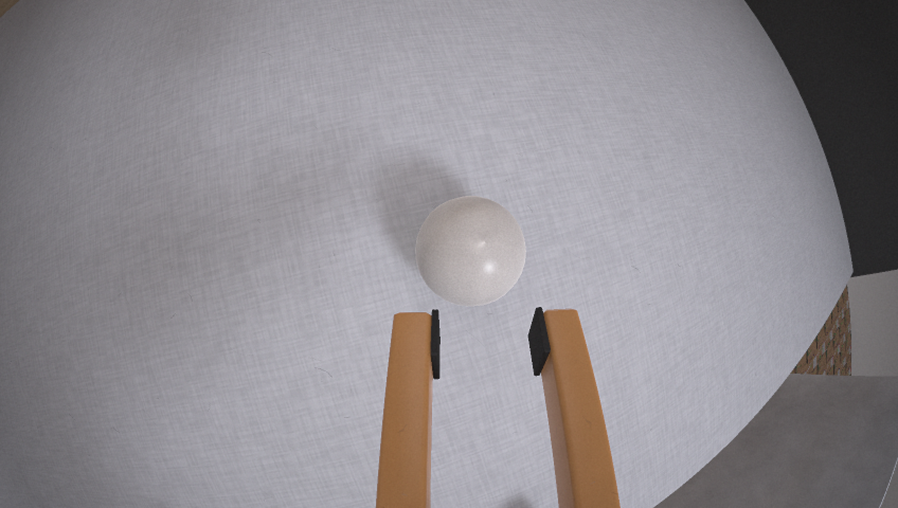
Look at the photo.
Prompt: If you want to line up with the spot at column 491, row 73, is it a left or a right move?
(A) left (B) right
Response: B

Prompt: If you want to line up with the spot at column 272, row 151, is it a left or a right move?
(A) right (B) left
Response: B

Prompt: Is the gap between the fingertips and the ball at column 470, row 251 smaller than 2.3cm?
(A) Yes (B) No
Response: B

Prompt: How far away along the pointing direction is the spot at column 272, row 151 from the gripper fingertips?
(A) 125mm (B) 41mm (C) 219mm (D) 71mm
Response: A

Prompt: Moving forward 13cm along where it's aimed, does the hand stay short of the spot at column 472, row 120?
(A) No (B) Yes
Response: B

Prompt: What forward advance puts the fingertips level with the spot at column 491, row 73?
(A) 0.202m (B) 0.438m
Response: A

